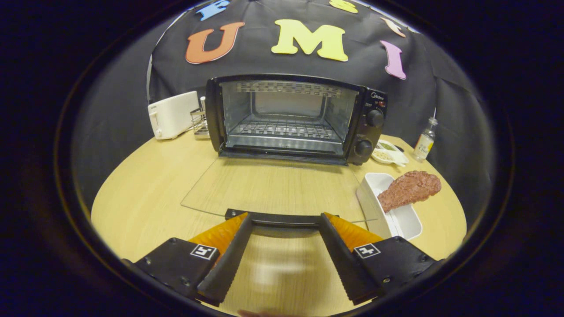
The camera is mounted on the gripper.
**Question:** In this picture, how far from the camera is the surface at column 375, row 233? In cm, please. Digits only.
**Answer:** 14.2

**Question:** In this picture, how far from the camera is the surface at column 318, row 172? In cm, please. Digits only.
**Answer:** 28.4

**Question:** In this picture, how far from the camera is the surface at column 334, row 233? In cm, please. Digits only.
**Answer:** 9.8

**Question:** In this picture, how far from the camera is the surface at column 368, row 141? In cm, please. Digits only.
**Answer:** 25.2

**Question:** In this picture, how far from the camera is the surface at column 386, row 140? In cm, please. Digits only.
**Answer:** 52.1

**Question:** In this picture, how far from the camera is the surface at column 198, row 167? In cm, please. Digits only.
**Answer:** 26.9

